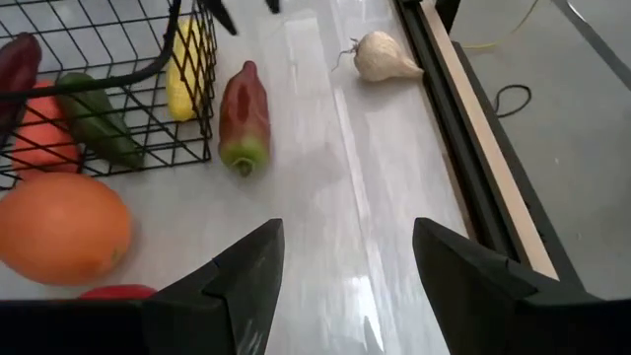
> In the left-right direction, how far is the carrot at x=40, y=132 from the fingers? Give it in cm.
left by 23.3
> Does the extended centerline of the gripper come within 3.5 cm of the garlic at x=382, y=60?
no
> how far is the cucumber at x=97, y=124 away from the gripper tips
Give it in cm.
25.5
> State the lateral offset of the basket at x=102, y=39 with respect to the gripper tips. Give it in cm.
left by 25.5
> From the wrist camera view, how far is the pepper at x=244, y=112 from the fingertips? Give it in cm.
19.0
